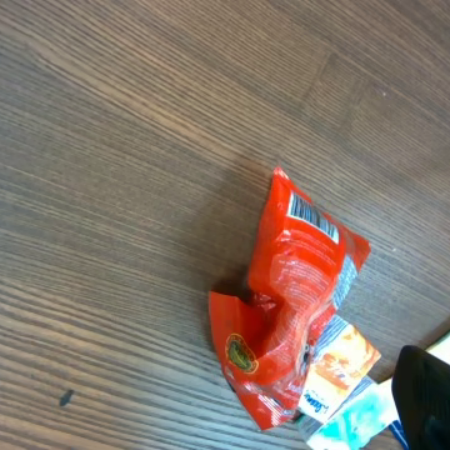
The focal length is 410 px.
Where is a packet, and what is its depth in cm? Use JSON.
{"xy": [309, 254], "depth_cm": 24.3}
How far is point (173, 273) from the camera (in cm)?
27.1
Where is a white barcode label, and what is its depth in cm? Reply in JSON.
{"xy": [304, 211], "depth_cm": 25.0}
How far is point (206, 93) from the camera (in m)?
0.25
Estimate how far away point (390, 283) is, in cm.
33.0
